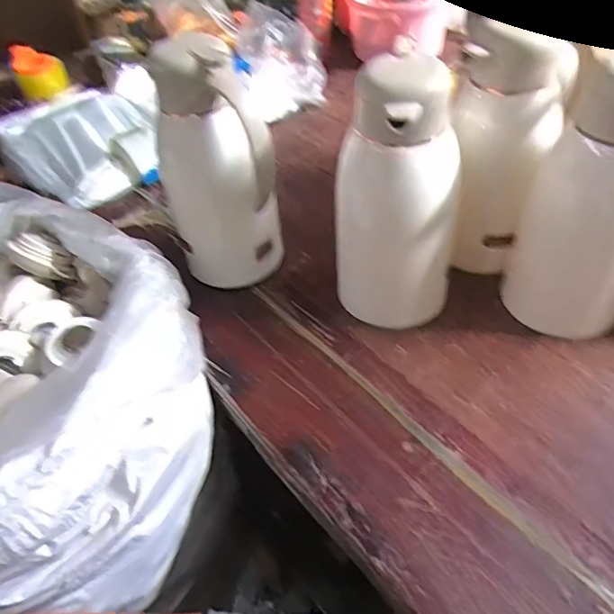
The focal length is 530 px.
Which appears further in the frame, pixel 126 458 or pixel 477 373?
pixel 477 373

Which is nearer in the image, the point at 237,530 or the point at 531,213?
the point at 531,213

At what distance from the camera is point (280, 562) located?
35.80 inches

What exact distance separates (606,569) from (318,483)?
255 millimetres

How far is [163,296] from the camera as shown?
540 millimetres

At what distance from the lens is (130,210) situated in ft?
2.63

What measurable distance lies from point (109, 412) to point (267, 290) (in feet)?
0.94

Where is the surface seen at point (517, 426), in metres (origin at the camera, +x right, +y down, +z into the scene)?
(0.215, 0.122, 0.540)

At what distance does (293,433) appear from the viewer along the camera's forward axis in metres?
0.54

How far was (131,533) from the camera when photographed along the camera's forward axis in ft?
1.66

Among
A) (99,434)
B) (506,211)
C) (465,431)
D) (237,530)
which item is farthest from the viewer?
(237,530)

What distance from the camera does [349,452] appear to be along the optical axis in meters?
0.52

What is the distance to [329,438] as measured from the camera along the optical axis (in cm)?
53.4

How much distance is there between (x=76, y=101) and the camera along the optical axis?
3.339ft

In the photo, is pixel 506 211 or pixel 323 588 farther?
pixel 323 588

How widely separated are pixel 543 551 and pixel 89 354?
0.44 metres

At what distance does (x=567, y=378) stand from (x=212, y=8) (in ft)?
3.23

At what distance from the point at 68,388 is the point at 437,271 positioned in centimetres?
39.9

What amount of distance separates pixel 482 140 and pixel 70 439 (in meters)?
0.52

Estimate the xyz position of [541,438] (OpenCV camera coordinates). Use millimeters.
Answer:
(235, 132, 529)

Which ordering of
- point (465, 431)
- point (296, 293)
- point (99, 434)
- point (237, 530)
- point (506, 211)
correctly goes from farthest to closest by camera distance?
point (237, 530)
point (296, 293)
point (506, 211)
point (465, 431)
point (99, 434)

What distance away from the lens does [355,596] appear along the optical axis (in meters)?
0.94

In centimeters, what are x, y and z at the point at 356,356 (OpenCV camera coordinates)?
(5.7, 5.7, 60.4)
